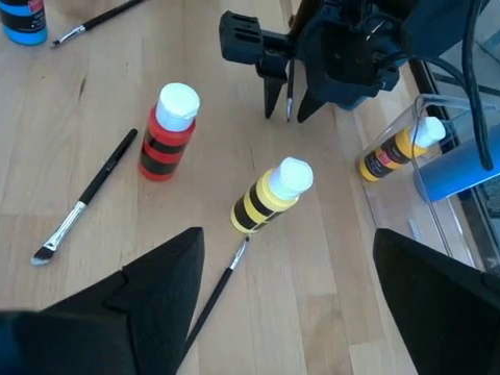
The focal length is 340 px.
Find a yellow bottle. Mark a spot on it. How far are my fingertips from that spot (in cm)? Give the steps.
Where the fingertips would meet: at (293, 242), depth ≈ 10.9 cm
Yellow bottle: at (399, 154), depth ≈ 36.2 cm
Ahead = object depth − fingertip depth = 36.2 − 10.9 = 25.3 cm
Right of the fingertips ≈ 13.8 cm
Down from the fingertips ≈ -5.1 cm
Straight-line distance = √(ahead² + right² + down²) = √(25.3² + 13.8² + (-5.1)²) = 29.3 cm
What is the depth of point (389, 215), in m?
0.405
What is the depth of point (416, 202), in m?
0.435
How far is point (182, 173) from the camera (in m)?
0.316
